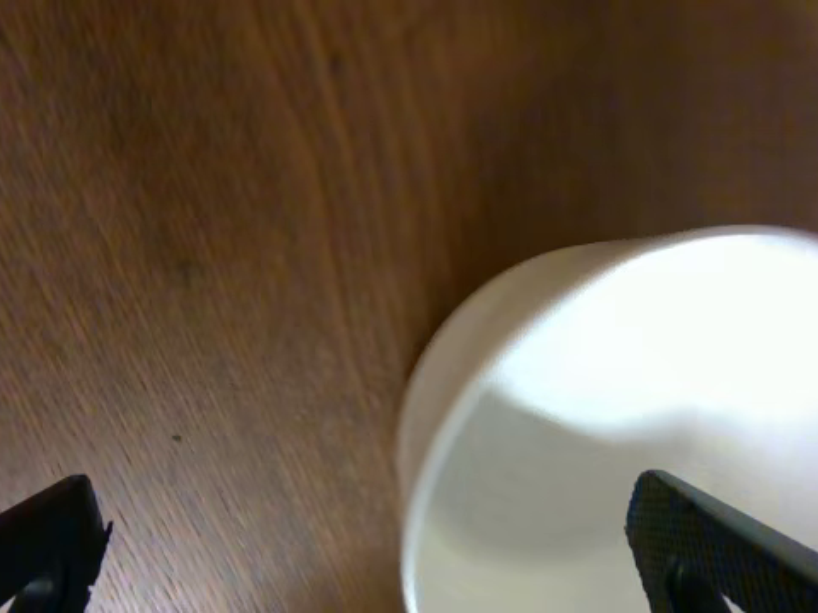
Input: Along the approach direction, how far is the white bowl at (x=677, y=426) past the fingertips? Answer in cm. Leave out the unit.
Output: 5.7
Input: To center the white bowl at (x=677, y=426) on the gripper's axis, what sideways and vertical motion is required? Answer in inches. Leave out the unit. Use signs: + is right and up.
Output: 3.5, -1.1
